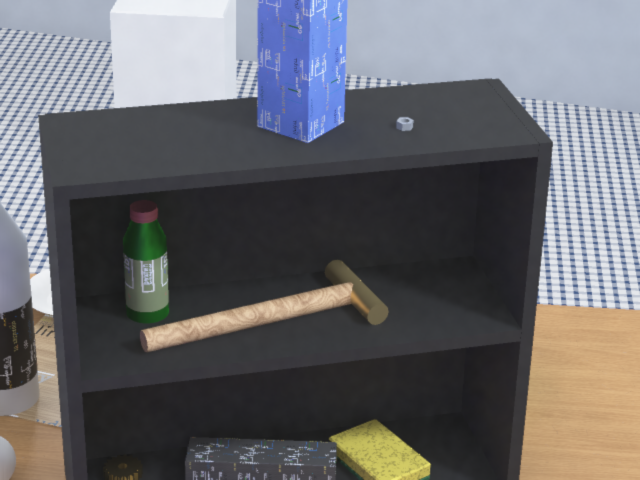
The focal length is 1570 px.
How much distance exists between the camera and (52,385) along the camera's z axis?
2095mm

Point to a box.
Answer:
(259, 459)

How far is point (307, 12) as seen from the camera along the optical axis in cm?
158.5

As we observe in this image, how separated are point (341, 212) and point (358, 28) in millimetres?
3116

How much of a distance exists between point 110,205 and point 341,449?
16.65 inches

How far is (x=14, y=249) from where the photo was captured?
1.935 meters

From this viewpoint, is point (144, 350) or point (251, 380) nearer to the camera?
point (144, 350)

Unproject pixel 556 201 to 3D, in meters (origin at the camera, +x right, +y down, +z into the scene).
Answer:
(0.639, -0.104, 4.246)

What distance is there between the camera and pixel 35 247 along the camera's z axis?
3971mm

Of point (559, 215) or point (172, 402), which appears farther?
point (559, 215)

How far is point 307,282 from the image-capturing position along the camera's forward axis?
6.104 ft

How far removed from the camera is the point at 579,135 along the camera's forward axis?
4617 millimetres

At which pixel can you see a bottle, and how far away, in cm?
[145,265], 173.7 cm

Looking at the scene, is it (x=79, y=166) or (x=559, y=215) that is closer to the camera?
(x=79, y=166)

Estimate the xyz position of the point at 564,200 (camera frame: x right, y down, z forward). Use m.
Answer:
(0.662, -0.107, 4.252)

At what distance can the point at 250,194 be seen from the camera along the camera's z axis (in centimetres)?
181.0

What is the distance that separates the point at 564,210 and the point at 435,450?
2.320 m

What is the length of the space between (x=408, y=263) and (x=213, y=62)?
195.0cm

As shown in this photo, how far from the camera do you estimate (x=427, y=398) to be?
2.014 metres
